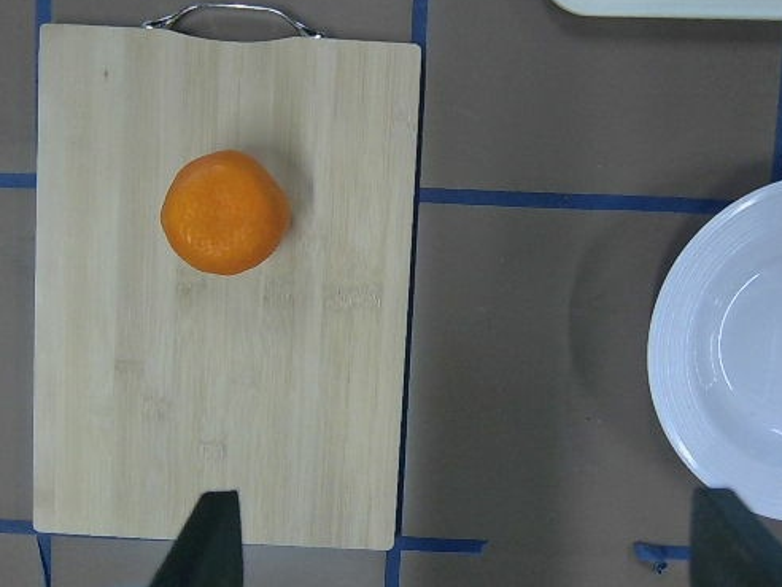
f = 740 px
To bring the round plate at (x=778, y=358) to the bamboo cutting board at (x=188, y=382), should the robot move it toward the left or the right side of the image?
left
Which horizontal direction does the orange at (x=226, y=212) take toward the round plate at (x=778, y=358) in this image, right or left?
right
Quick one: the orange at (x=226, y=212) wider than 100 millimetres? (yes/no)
No
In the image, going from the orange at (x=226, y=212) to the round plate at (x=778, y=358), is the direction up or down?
down
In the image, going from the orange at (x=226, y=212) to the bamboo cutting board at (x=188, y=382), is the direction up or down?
down
